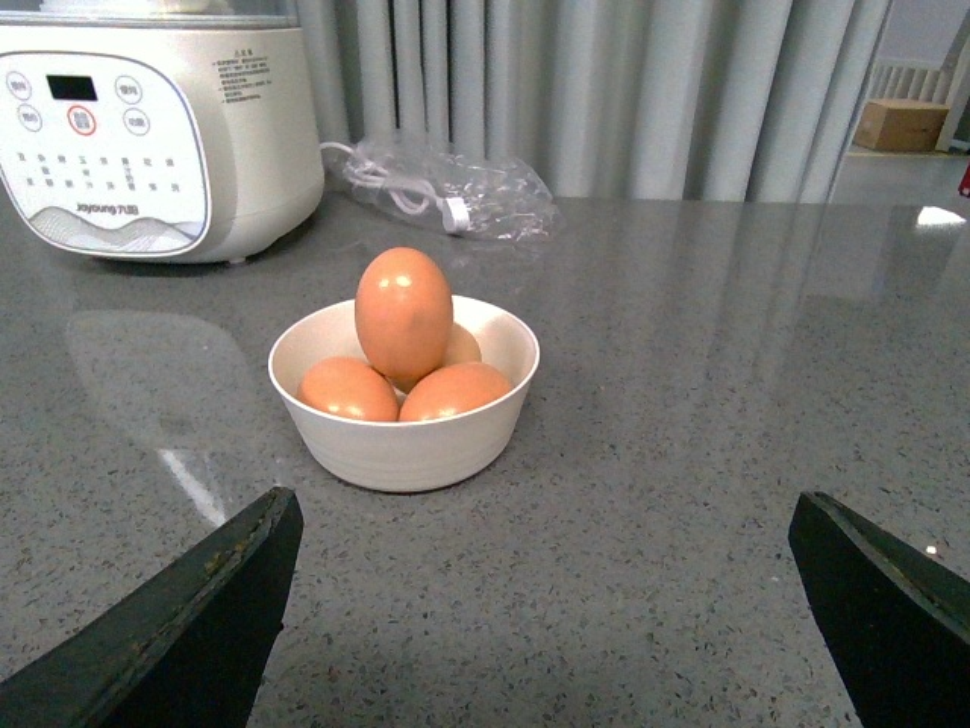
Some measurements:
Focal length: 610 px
(1) teleop check: sideways distance from claw to the white rice cooker at (159,125)?
Solution: Something like 21.9 centimetres left.
(2) left or right of the gripper, the orange-brown egg at (341,385)?
Solution: Easy: left.
(3) Along the direction of approach, how far does the orange-brown egg at (341,385) lie ahead of the tips?
Solution: The orange-brown egg at (341,385) is 13.9 centimetres ahead.
